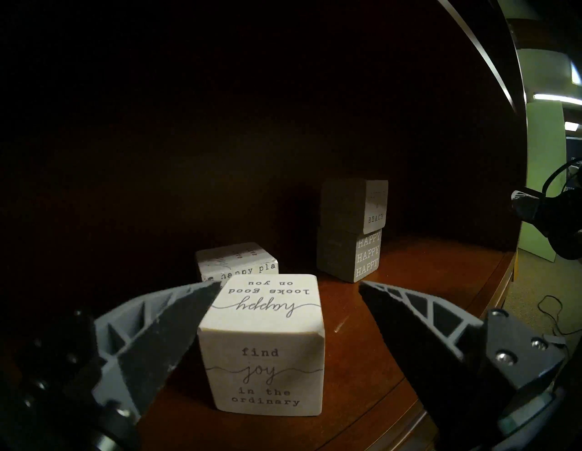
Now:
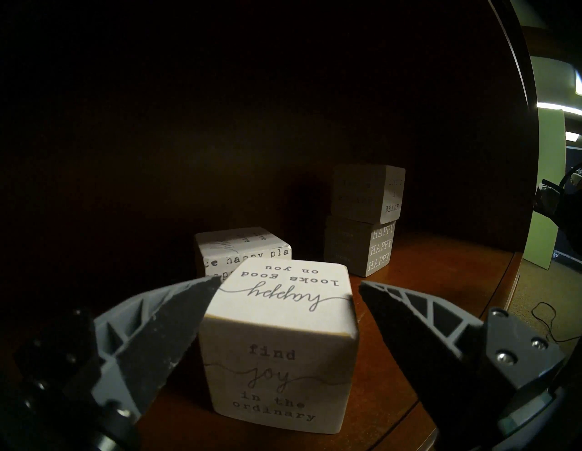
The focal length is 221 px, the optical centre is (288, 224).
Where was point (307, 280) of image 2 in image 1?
[284, 291]
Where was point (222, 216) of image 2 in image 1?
[221, 232]
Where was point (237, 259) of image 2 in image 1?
[229, 275]
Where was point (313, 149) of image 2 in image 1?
[303, 164]
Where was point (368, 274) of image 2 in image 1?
[356, 280]
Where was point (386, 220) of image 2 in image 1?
[370, 230]
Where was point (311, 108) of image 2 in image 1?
[299, 127]
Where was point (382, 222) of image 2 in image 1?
[366, 232]
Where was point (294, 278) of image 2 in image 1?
[273, 291]
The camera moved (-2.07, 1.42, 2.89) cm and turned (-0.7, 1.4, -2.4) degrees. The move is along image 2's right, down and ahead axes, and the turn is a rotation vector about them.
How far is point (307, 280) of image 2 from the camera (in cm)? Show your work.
In image 1: (284, 291)
Lens distortion: small
Without the rotation = (284, 291) rotated by (0.7, -1.4, 2.4) degrees = (276, 288)
Disparity in x = 276 - 307 = -31 px
Pixels from centre = 276 - 288 = -12 px
Depth = (focal length * move right - pixels from centre * move ahead) / disparity = (221 * (-2.07) - (-12) * 2.89) / (-31) = (-457.47 - (-34.68)) / (-31) = -422.79 / (-31) = 13.6 cm
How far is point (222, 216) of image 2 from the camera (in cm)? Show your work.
In image 1: (221, 232)
Lens distortion: small
Without the rotation = (221, 232) rotated by (0.7, -1.4, 2.4) degrees = (215, 226)
Disparity in y = 226 - 216 = 10 px
Pixels from centre = 226 - 224 = 2 px
Depth = (focal length * move down - pixels from centre * move ahead) / disparity = (221 * 1.42 - 2 * 2.89) / 10 = (313.82 - 5.78) / 10 = 308.04 / 10 = 30.8 cm
